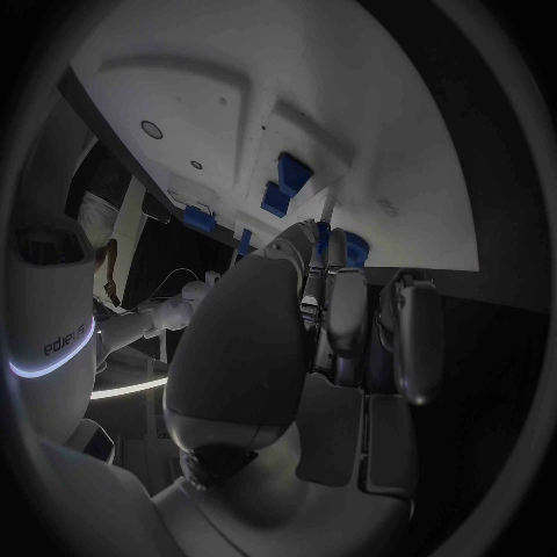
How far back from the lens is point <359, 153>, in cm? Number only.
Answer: 7.5
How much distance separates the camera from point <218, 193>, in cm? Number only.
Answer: 19.7
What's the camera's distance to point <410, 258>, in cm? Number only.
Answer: 15.1
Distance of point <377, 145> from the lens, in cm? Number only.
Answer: 6.4
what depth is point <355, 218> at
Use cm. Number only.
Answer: 13.8
